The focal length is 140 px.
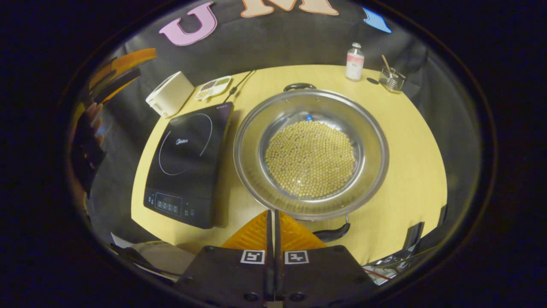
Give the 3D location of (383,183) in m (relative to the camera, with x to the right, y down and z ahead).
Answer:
(0.241, 0.064, 0.225)

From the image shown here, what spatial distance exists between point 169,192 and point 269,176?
23.9cm

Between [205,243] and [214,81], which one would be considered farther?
[214,81]

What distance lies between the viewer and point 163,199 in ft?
0.753

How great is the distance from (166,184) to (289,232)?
307mm

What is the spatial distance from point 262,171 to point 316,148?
0.431 feet

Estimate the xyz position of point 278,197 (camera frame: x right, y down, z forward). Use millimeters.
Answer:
(8, 83, 239)

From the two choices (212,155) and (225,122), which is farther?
(225,122)

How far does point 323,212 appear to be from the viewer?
0.618ft

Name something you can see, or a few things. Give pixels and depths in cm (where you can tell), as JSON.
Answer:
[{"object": "small divided tray", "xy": [213, 87], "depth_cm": 48.7}, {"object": "white toaster", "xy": [170, 93], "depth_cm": 39.3}, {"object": "glass holder", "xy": [392, 79]}, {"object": "yellow table", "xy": [414, 171]}, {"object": "pot", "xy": [311, 154], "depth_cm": 29.0}, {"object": "induction cooktop", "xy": [186, 162], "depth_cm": 26.5}]

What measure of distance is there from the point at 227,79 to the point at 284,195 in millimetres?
591

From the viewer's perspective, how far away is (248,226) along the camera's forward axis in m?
0.107

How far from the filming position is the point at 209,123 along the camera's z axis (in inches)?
12.29

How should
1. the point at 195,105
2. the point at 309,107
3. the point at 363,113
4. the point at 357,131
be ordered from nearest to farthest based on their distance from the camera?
the point at 363,113
the point at 357,131
the point at 309,107
the point at 195,105

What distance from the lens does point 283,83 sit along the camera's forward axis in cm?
43.9

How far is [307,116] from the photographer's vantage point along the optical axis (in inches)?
12.42

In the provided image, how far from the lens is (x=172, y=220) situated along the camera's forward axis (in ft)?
0.892

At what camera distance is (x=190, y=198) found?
227mm
